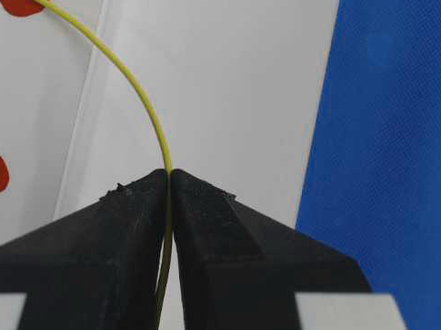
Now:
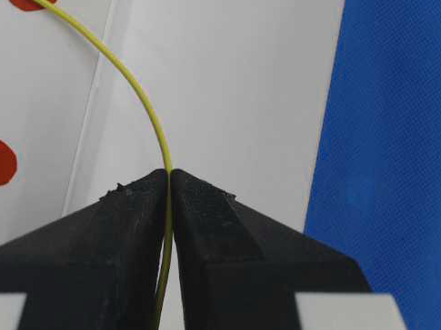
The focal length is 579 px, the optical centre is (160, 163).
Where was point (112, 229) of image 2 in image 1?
on the gripper
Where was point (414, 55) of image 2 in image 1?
out of view
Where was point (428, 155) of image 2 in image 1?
[440, 13]
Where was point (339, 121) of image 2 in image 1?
out of view
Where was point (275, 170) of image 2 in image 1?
[294, 20]
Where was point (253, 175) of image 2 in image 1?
[272, 24]
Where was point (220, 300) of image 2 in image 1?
on the gripper
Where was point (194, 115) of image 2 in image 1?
out of view
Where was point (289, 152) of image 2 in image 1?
[307, 3]
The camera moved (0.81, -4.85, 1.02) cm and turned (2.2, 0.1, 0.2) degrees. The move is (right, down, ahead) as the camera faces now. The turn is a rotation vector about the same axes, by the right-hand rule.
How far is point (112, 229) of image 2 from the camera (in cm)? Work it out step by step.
Same point in image 1: it moves with the camera, so can't triangulate
Estimated depth ≈ 9.6 cm
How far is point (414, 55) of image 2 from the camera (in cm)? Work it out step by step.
Same point in image 1: out of view, so can't triangulate
Estimated depth ≈ 22.4 cm
